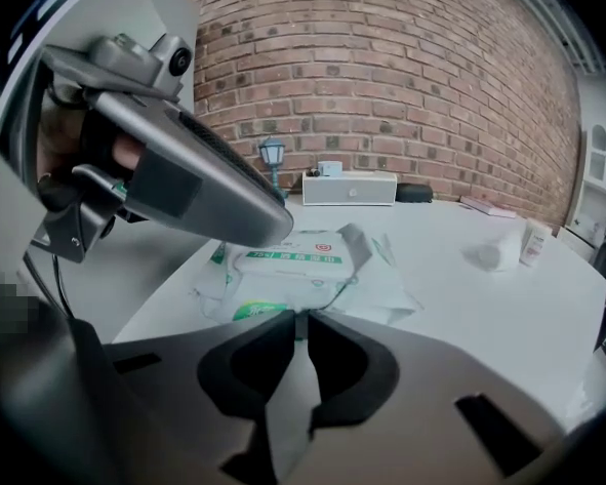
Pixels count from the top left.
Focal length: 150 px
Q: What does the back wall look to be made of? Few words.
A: reddish-brown brick
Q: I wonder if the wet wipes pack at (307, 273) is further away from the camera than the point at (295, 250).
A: no
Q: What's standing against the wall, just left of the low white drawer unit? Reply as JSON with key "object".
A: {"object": "small lantern-style lamp"}
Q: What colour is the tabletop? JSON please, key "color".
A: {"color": "white"}
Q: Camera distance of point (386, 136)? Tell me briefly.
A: Looks like 39.6 cm.
